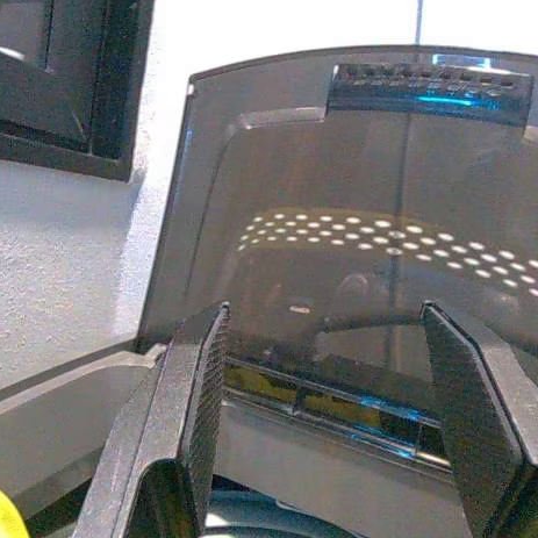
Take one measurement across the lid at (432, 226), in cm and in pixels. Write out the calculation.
Physical size ≈ 28.8 cm
Opposite edges: (396, 404), (469, 50)
Size in the image = sqrt((469 - 396)^2 + (404 - 50)^2) = 361 px
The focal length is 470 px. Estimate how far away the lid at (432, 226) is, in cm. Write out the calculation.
Depth = focal length * physical size / size in the image = 470 * 28.8 / 361 = 37.5 cm
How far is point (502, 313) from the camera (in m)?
0.353
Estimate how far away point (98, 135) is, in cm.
59.7
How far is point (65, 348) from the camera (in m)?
0.595
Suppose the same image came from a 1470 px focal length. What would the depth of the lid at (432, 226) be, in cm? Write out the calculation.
Depth = focal length * physical size / size in the image = 1470 * 28.8 / 361 = 117.3 cm
